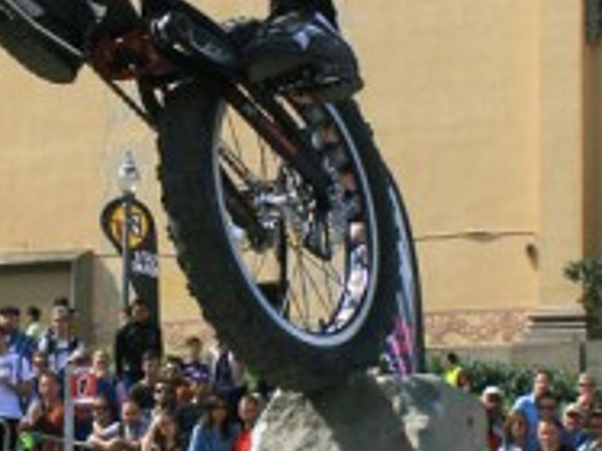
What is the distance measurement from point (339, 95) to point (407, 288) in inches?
35.8

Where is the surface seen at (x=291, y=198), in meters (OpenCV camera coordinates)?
(-0.03, -0.08, 7.05)

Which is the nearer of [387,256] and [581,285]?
[387,256]

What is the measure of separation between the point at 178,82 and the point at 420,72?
3291cm

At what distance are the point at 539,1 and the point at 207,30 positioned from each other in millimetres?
32305

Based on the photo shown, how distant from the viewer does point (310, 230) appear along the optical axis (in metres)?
7.13

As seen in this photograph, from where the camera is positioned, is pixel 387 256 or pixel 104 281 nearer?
pixel 387 256

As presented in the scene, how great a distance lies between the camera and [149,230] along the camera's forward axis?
1310 inches

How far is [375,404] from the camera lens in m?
6.83

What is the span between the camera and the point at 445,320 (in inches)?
1509

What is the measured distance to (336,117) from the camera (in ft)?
23.6

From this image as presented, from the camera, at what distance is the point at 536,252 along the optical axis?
37.9m

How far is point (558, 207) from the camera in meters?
37.7

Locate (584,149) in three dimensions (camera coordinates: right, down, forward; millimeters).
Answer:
(4391, -1176, 37803)

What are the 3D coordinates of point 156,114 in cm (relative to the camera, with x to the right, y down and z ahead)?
(-40, -31, 668)

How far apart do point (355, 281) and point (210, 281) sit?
778 mm

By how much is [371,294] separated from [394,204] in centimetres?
38

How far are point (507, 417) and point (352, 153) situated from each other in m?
15.6

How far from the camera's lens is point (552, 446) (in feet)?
64.0

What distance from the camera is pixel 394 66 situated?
3969 centimetres
